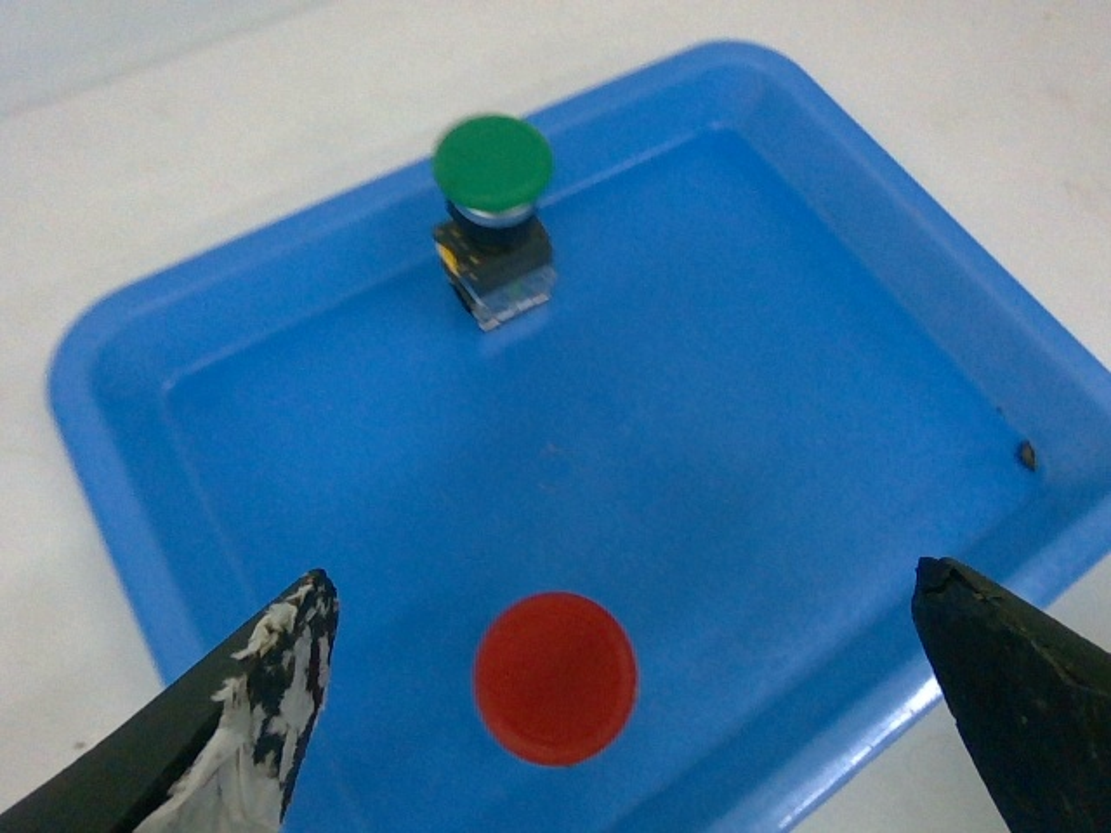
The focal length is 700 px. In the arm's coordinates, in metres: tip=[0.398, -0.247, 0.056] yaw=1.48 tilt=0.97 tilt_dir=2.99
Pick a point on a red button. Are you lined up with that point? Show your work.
Red button: pixel (556, 679)
Where the gripper would land if lowered straight down: (590, 659)
Gap right in the image ≈ -0.008 m
Gap up in the image ≈ -0.005 m
Image right, in the arm's axes = (cos(yaw), sin(yaw)) = (cos(1.48), sin(1.48)) = (0.091, 0.996)
Image up, in the arm's axes = (-sin(yaw), cos(yaw)) = (-0.996, 0.091)
Move = gap right × image right + gap up × image up = -0.008 × (0.091, 0.996) + (-0.005) × (-0.996, 0.091) = (0.004, -0.008) m
Target = tip + move = (0.398, -0.247) + (0.004, -0.008) = (0.402, -0.255) m
Length of the move = √(0.004² + (-0.008)²) = 0.009 m
Lined up (within 0.02 m)? 0.009 < 0.02, so yes
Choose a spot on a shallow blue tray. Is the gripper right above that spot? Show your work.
Shallow blue tray: pixel (122, 523)
Where the gripper would land if lowered straight down: (590, 659)
Gap right in the image ≈ -0.136 m
Gap up in the image ≈ 0.047 m
Image right, in the arm's axes = (cos(yaw), sin(yaw)) = (cos(1.48), sin(1.48)) = (0.091, 0.996)
Image up, in the arm's axes = (-sin(yaw), cos(yaw)) = (-0.996, 0.091)
Move = gap right × image right + gap up × image up = -0.136 × (0.091, 0.996) + 0.047 × (-0.996, 0.091) = (-0.059, -0.131) m
Target = tip + move = (0.398, -0.247) + (-0.059, -0.131) = (0.339, -0.378) m
Length of the move = √((-0.059)² + (-0.131)²) = 0.144 m
Lined up (within 0.02 m)? 0.144 ≥ 0.02, so no
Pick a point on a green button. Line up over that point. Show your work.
Green button: pixel (495, 169)
Where the gripper would land if lowered straight down: (590, 659)
Gap right in the image ≈ -0.024 m
Gap up in the image ≈ 0.144 m
Image right, in the arm's axes = (cos(yaw), sin(yaw)) = (cos(1.48), sin(1.48)) = (0.091, 0.996)
Image up, in the arm's axes = (-sin(yaw), cos(yaw)) = (-0.996, 0.091)
Move = gap right × image right + gap up × image up = -0.024 × (0.091, 0.996) + 0.144 × (-0.996, 0.091) = (-0.146, -0.011) m
Target = tip + move = (0.398, -0.247) + (-0.146, -0.011) = (0.252, -0.258) m
Length of the move = √((-0.146)² + (-0.011)²) = 0.146 m
Already lined up (within 0.02 m)? 0.146 ≥ 0.02, so no
